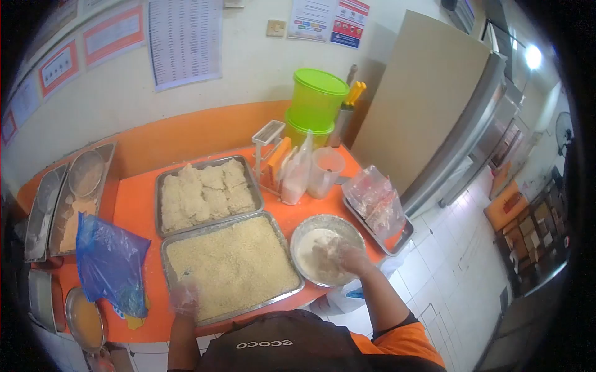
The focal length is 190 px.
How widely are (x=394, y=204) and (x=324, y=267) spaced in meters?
0.336

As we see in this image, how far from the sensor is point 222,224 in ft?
1.848

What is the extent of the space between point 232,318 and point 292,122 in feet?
2.200

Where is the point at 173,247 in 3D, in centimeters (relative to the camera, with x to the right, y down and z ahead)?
(-35.4, 19.5, 50.2)

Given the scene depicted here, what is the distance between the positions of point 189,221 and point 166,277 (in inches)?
7.73

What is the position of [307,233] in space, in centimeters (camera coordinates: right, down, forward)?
(7.0, 15.5, 59.7)

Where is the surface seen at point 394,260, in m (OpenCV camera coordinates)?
(0.511, 0.357, 0.744)

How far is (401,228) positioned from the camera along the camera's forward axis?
24.66 inches

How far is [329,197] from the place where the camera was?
0.717 metres

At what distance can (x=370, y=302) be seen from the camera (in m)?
0.348

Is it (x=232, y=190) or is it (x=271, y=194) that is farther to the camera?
(x=271, y=194)

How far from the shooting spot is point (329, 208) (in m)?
0.684

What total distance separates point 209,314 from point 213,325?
3.9 centimetres

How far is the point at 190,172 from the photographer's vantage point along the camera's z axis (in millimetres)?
660

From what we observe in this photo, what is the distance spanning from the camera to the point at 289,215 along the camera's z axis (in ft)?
2.195

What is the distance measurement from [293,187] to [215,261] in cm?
35.4

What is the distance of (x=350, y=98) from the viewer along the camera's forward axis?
2.456 feet

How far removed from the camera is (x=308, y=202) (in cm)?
70.5

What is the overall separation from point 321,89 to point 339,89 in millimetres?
82
